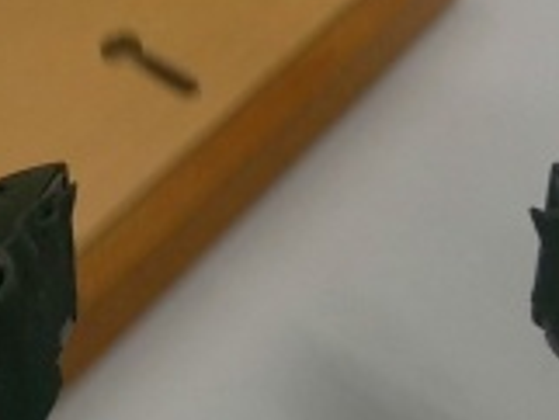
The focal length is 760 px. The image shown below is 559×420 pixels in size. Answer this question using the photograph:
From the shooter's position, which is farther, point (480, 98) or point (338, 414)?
point (480, 98)

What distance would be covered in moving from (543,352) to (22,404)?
0.344 feet

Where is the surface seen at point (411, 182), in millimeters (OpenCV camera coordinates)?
(29, -6, 171)

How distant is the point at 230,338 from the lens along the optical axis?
15.3 cm

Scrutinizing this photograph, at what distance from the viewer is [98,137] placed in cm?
15.3

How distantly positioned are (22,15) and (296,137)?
7.3 centimetres

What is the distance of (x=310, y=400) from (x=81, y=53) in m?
0.090

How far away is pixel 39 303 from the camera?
84 millimetres

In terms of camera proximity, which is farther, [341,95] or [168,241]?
[341,95]

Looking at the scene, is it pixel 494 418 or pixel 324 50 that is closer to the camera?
pixel 494 418

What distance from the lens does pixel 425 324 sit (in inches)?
5.99

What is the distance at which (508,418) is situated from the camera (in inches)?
5.57

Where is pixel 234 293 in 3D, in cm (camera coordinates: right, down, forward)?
(-1.0, 1.7, 15.8)

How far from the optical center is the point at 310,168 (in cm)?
17.4

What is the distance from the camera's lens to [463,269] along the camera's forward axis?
0.159 meters

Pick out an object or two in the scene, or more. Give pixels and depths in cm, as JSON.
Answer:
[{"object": "board", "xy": [60, 53], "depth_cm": 16.7}]

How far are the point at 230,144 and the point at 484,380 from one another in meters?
0.066

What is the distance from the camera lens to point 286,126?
15.9 centimetres
